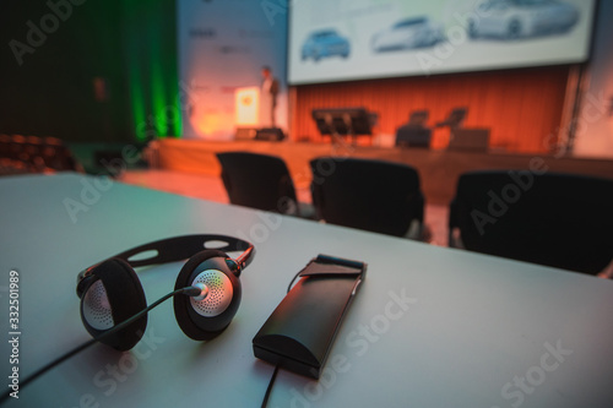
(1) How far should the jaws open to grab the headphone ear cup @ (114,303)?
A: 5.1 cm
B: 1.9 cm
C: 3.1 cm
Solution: A
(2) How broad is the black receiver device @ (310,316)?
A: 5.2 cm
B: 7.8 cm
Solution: A
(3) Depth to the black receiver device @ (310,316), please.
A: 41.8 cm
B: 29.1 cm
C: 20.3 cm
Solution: B
